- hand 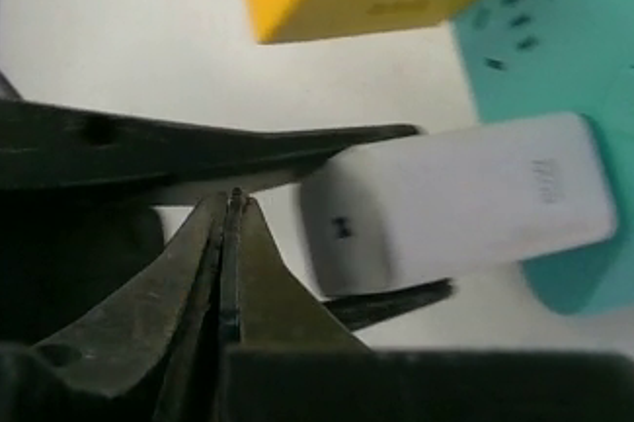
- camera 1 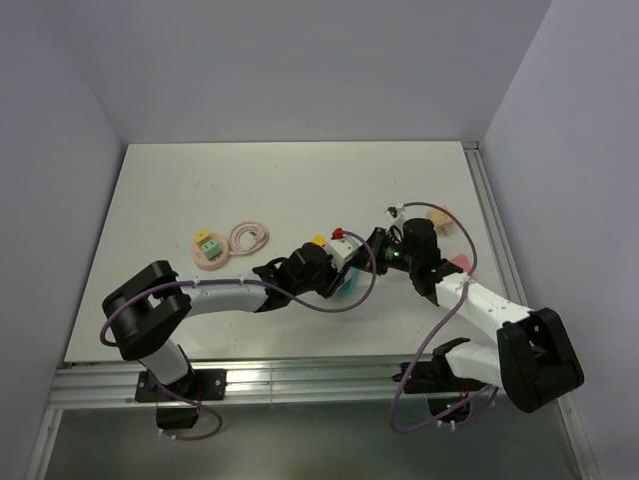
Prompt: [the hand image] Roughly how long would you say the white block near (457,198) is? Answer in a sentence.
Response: The span of the white block near (457,198) along its longest direction is 7.3 cm.

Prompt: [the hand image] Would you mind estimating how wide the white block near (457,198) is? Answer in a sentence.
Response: From the image, the width of the white block near (457,198) is estimated at 3.0 cm.

